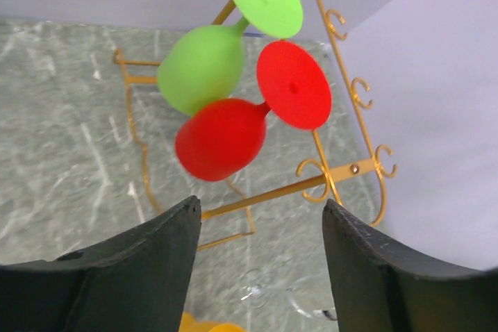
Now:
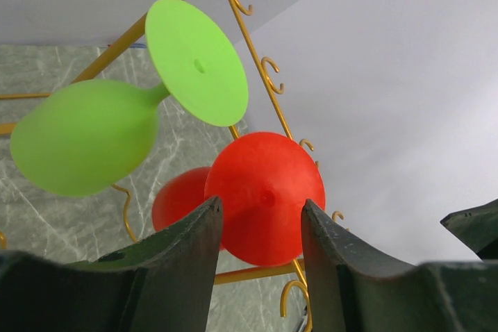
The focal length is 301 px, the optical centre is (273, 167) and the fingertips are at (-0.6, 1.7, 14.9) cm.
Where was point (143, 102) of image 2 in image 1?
[231, 32]
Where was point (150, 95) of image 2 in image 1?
[235, 29]
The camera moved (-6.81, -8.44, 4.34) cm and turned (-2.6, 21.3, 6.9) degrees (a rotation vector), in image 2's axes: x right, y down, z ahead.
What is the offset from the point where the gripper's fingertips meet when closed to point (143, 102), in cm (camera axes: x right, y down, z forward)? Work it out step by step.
Same point in image 1: (231, 32)
Lens distortion: small
Corrected for the turn = (231, 32) rotated by (2.6, -21.3, -6.9) degrees = (81, 8)
Disparity in y = 8 − 102 = -94 px
Pixels from centre = 8 − 167 = -159 px
Depth = (focal length × move down − pixels from centre × move ahead) / disparity = (301 × (-8.44) − (-159) × 4.34) / (-94) = (-2540.44 − (-690.06)) / (-94) = -1850.38 / (-94) = 19.7 cm
Right of the camera = (x − centre x) × depth / focal length = (143 − 273) × 19.7 / 301 = -8.5 cm
Down from the camera = (y − centre y) × depth / focal length = (102 − 167) × 19.7 / 301 = -4.3 cm
From the fingertips = (right, down, depth) − fingertips = (-8.5, -4.3, 19.7) − (-0.6, 1.7, 14.9) = (-7.9, -6.0, 4.8) cm
If I closed now, would that point be between the fingertips? no
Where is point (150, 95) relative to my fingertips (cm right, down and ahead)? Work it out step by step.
Same point in image 1: (235, 29)
Lens distortion: small
Corrected for the turn = (235, 29) rotated by (2.6, -21.3, -6.9) degrees = (86, 5)
Disparity in y = 5 − 95 = -90 px
Pixels from centre = 5 − 167 = -162 px
Depth = (focal length × move down − pixels from centre × move ahead) / disparity = (301 × (-8.44) − (-162) × 4.34) / (-90) = (-2540.44 − (-703.08)) / (-90) = -1837.36 / (-90) = 20.4 cm
Right of the camera = (x − centre x) × depth / focal length = (150 − 273) × 20.4 / 301 = -8.3 cm
Down from the camera = (y − centre y) × depth / focal length = (95 − 167) × 20.4 / 301 = -4.9 cm
From the fingertips = (right, down, depth) − fingertips = (-8.3, -4.9, 20.4) − (-0.6, 1.7, 14.9) = (-7.7, -6.6, 5.5) cm
If I closed now, would that point be between the fingertips? no
